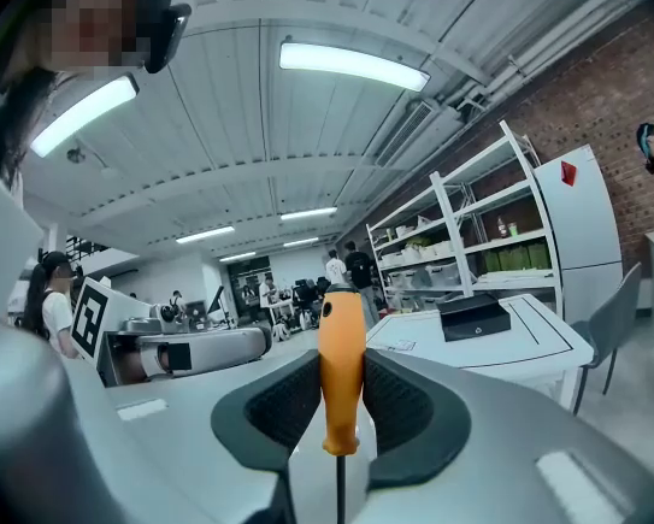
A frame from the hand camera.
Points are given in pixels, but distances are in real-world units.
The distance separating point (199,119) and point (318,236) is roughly 446 cm.
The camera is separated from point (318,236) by 564 cm.
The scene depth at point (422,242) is 260 cm.
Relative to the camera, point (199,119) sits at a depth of 136 cm.
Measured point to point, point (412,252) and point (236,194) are 314 cm apart.
